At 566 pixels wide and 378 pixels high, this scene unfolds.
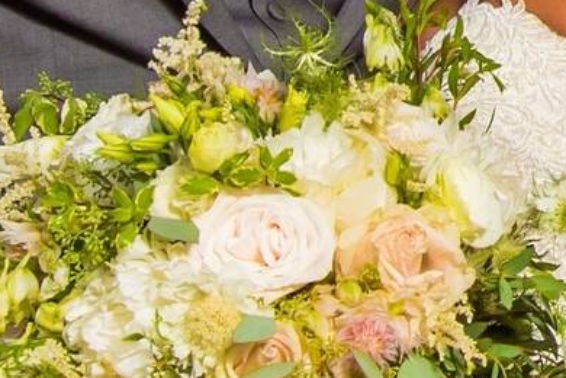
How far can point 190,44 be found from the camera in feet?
3.78

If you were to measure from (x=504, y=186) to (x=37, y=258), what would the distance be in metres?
0.33

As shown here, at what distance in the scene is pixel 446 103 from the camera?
3.86 feet

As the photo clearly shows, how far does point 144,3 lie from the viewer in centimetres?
152

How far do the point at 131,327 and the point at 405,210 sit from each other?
194 millimetres

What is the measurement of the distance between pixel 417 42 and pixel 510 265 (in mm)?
207

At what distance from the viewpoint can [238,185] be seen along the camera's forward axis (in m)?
1.09

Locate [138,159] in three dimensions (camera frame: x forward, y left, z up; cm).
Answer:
(113, 10, 2)

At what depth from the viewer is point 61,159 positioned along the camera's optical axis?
3.78ft

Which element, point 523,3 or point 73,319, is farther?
point 523,3

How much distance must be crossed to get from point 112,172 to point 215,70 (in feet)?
0.33

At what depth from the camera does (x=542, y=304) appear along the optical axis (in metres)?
1.14

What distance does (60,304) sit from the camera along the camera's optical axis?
1121 millimetres

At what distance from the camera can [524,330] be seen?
1.14m

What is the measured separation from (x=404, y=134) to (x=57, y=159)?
0.24 metres

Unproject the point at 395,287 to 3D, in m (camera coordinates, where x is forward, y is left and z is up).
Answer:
(1.06, -0.07, -0.06)

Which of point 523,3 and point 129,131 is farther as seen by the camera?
point 523,3

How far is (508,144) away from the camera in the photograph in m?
1.60

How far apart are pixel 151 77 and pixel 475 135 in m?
0.45

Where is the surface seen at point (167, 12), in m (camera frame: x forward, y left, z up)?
(1.52, 0.11, 0.16)

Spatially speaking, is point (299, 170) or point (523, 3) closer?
point (299, 170)
